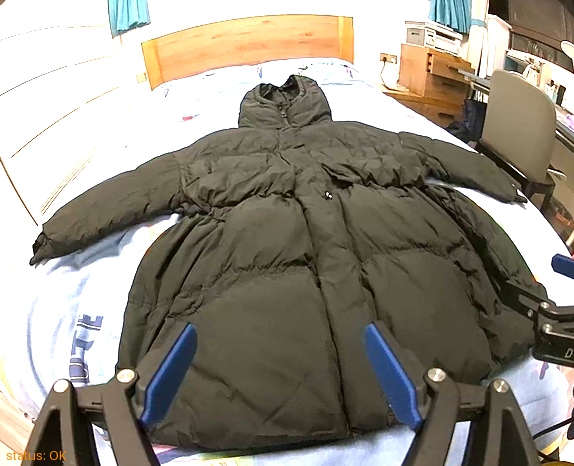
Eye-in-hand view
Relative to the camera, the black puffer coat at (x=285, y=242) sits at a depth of 11.1 inches.
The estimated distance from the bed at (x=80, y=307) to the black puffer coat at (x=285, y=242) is 13.6 inches.
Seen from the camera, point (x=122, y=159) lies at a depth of 23.1 inches.
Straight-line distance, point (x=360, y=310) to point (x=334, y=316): 1.0 inches.
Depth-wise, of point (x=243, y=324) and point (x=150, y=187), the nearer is point (x=243, y=324).
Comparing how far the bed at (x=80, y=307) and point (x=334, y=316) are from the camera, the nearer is point (x=334, y=316).
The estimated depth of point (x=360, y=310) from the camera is 8.8 inches.
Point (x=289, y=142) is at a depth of 21.2 inches.
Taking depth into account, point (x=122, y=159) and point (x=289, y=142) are 18.7 inches apart.
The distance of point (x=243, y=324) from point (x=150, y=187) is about 13.3 inches.
